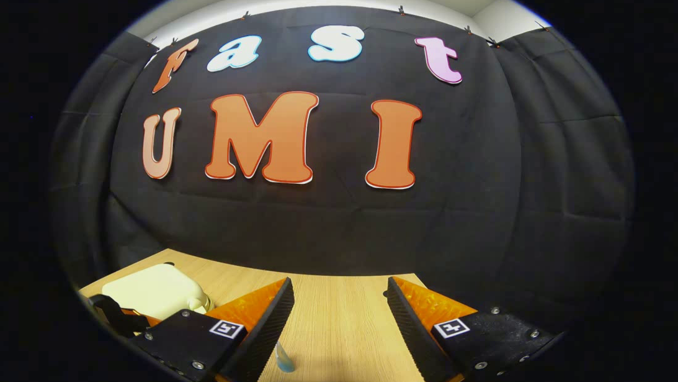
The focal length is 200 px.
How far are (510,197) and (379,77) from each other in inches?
28.15

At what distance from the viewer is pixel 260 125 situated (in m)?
0.525

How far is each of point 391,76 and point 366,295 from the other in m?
0.785

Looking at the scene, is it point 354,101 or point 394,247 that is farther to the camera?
point 394,247

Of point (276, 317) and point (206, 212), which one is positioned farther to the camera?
point (206, 212)

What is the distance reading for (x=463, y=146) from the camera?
565 millimetres

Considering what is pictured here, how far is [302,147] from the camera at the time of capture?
21.10 inches

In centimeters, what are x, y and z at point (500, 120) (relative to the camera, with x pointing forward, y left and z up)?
(55.1, -64.3, 32.2)

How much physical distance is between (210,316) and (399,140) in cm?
59.0

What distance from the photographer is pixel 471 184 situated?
58.1 cm

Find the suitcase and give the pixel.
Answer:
[153,289]

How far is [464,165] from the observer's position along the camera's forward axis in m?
0.573

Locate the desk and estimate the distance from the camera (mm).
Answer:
[342, 323], 401 mm

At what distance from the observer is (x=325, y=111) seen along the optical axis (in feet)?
1.744

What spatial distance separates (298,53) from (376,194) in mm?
593

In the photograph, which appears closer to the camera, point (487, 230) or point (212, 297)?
point (212, 297)

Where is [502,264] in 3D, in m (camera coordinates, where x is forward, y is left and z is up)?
(0.628, -0.756, -0.380)

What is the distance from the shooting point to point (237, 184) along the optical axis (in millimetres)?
552

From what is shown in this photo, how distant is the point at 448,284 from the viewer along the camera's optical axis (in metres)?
0.646
